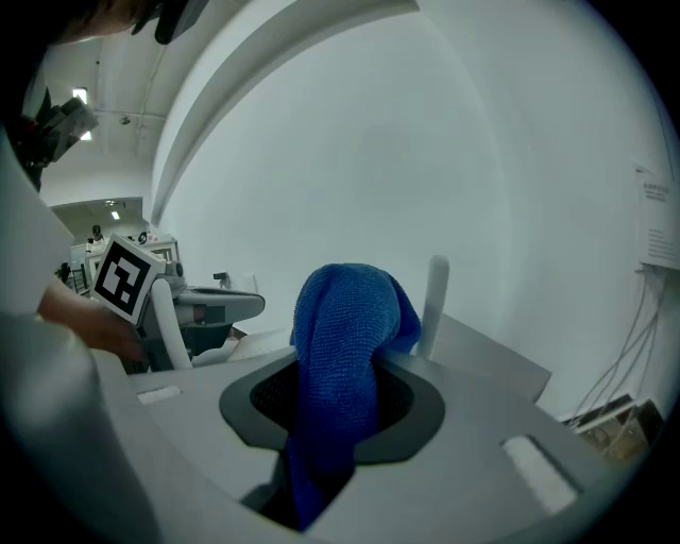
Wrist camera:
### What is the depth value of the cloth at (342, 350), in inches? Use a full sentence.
The depth of the cloth at (342, 350) is 3.0 inches.

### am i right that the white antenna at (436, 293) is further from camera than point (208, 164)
no

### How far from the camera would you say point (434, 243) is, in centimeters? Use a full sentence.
Seen from the camera, point (434, 243) lies at a depth of 31.8 centimeters.

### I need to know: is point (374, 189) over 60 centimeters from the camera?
no

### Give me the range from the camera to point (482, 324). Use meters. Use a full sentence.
The range from the camera to point (482, 324) is 0.292 meters.

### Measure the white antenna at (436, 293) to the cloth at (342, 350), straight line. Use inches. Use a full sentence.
Between the white antenna at (436, 293) and the cloth at (342, 350), the distance is 13.3 inches.

